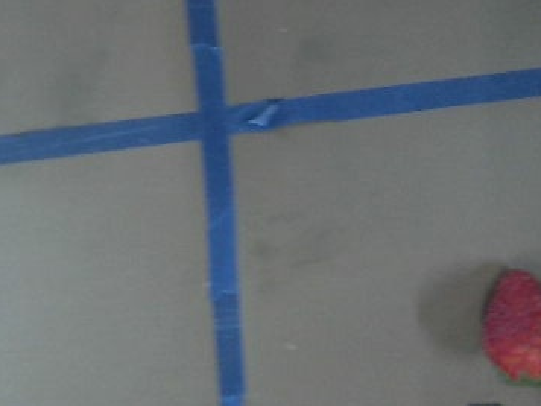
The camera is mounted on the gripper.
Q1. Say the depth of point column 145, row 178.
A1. 24.1cm

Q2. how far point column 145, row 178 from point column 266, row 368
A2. 8.5cm

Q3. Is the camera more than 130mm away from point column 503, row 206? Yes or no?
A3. yes

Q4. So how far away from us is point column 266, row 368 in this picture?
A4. 26.6cm

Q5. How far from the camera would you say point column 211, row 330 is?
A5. 25.9cm

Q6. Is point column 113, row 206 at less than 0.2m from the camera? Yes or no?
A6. no

